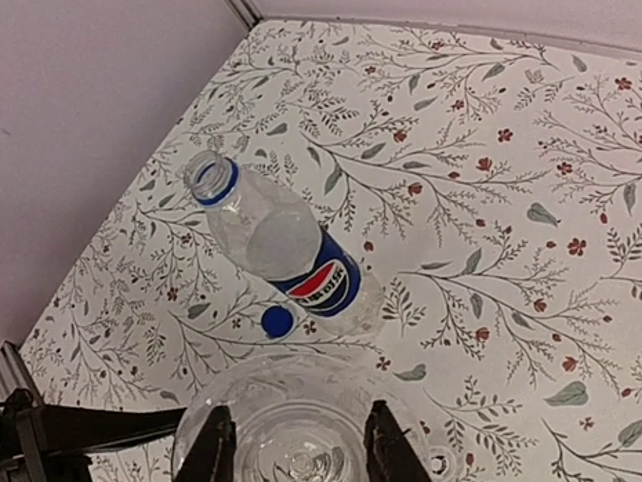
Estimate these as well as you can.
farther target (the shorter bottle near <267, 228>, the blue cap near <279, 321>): The blue cap.
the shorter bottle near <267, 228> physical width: 5.4 centimeters.
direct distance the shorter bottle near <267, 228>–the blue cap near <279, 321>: 19.8 centimeters.
